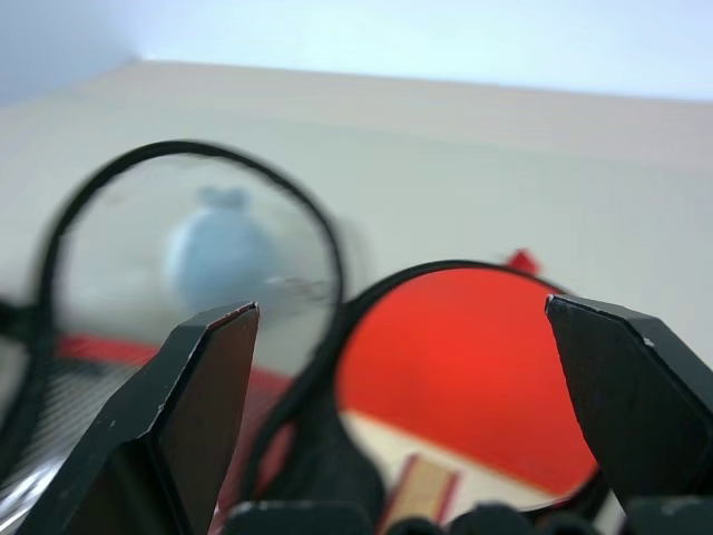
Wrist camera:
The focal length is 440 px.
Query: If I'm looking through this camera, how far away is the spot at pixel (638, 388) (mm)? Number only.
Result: 72
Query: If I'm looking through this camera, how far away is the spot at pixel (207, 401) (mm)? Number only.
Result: 73
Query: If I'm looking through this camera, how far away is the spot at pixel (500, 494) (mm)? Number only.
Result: 206
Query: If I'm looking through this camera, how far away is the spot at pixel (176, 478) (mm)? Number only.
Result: 62
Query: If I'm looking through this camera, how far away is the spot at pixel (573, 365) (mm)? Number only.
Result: 93
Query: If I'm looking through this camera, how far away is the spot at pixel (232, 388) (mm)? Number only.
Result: 86
